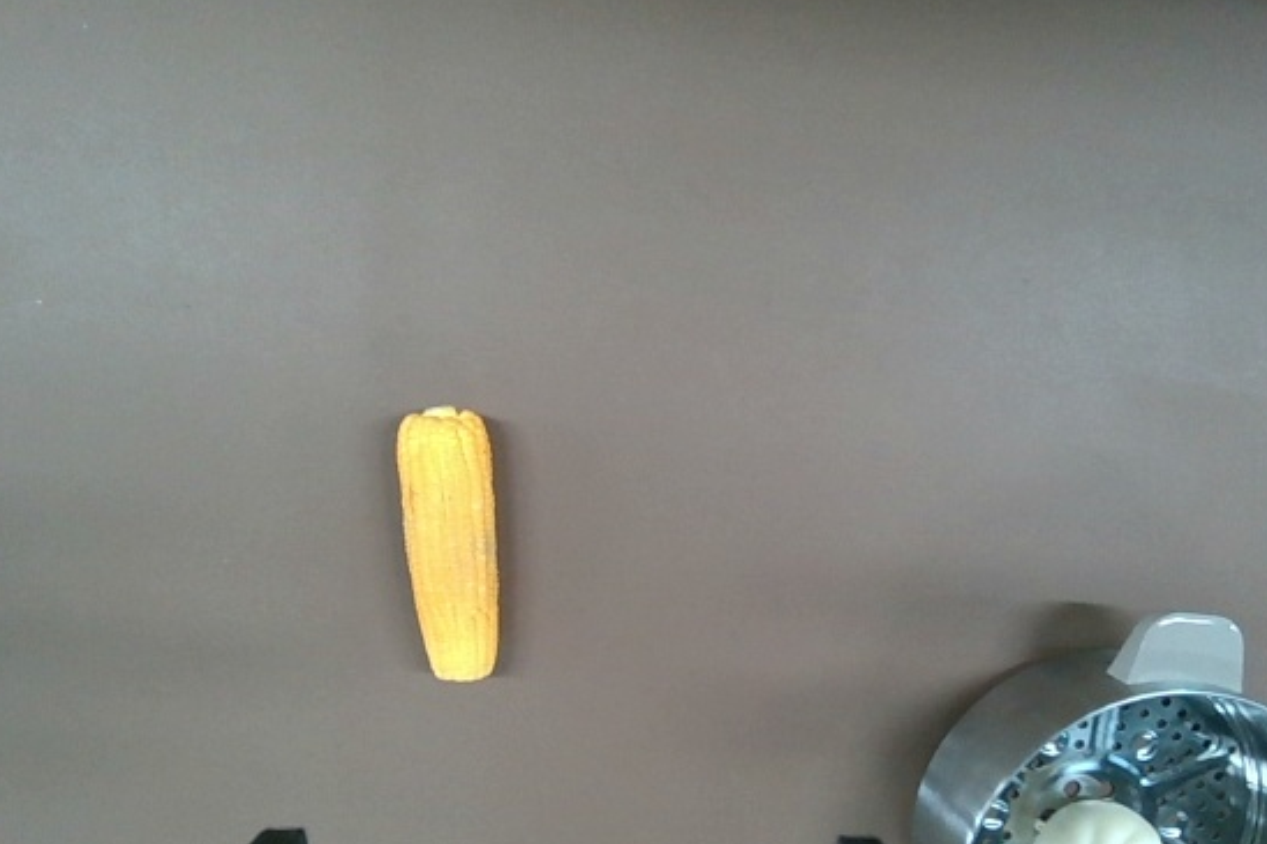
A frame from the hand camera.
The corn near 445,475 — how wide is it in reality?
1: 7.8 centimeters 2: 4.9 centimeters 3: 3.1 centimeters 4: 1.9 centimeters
2
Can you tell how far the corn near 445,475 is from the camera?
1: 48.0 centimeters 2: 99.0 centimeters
1
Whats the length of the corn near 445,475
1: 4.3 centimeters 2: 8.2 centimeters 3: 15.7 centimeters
3
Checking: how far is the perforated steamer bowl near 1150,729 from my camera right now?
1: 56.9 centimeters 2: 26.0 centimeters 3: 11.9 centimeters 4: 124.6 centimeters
1
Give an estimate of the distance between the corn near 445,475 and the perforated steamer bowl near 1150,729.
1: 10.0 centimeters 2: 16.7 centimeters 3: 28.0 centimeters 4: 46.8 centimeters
4
